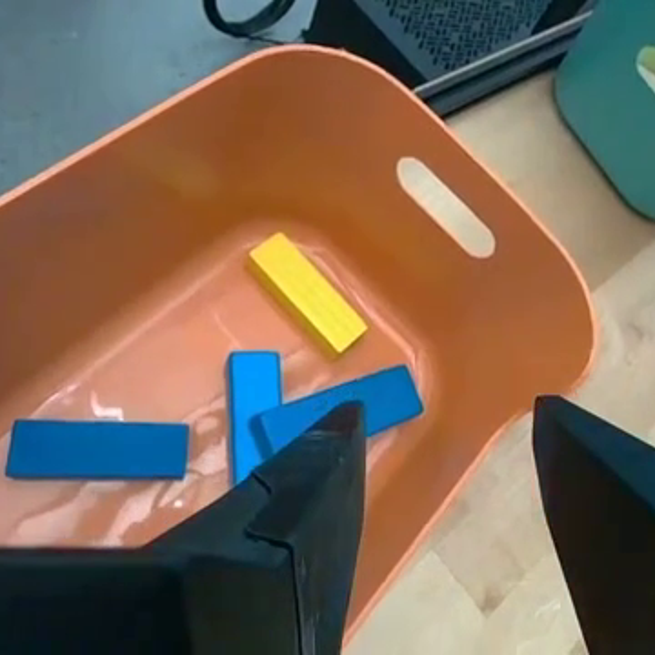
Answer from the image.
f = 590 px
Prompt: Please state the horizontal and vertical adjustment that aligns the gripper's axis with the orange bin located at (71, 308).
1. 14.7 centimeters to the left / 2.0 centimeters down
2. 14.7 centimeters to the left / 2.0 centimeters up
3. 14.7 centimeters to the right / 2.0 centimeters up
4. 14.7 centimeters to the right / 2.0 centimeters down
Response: 1. 14.7 centimeters to the left / 2.0 centimeters down

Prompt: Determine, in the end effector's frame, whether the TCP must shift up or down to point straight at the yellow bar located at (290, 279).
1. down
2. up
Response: 1. down

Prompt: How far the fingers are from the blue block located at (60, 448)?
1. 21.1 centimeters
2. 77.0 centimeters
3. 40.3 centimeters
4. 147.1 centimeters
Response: 1. 21.1 centimeters

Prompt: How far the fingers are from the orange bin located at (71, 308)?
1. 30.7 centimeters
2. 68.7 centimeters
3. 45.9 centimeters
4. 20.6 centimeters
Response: 4. 20.6 centimeters

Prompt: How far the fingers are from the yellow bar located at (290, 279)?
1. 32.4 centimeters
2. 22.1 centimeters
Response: 2. 22.1 centimeters

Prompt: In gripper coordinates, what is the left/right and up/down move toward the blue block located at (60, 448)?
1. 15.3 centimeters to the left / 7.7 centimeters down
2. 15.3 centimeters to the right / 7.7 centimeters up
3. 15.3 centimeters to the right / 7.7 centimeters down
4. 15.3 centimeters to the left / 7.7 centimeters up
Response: 1. 15.3 centimeters to the left / 7.7 centimeters down

